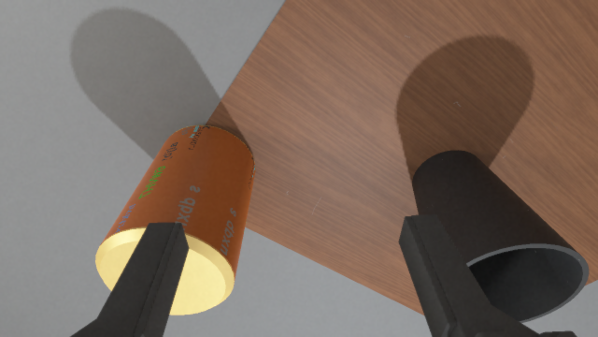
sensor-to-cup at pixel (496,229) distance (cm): 18.1
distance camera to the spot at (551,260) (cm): 20.6
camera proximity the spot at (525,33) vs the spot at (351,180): spot at (525,33)
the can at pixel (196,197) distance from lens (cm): 18.4
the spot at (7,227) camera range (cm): 31.7
